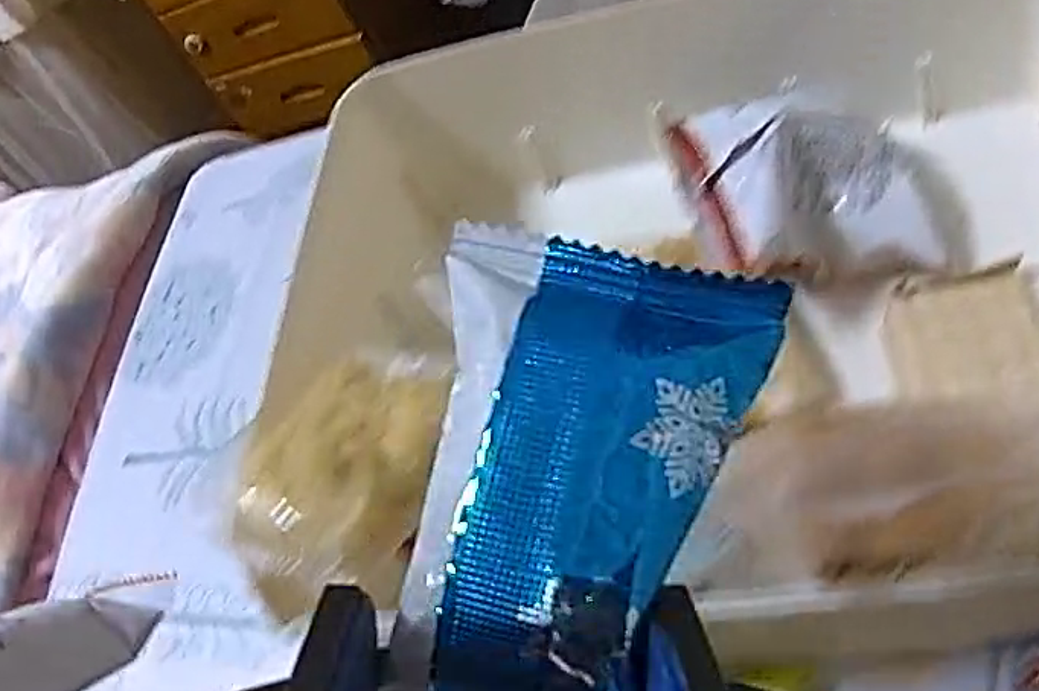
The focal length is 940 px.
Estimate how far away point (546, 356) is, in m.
0.118
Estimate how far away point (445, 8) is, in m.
1.567
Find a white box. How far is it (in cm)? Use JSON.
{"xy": [995, 58], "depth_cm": 33.7}
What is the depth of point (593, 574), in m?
0.111
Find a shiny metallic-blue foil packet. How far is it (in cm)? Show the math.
Pixel: (631, 381)
Edges: (471, 475), (683, 537)
Apparent size = √((683 - 471)² + (537 - 475)²) = 221 px
Real size ≈ 2.7 cm
Distance from the camera = focal length · real size / apparent size = 940 · 2.7 / 221 = 11.5 cm
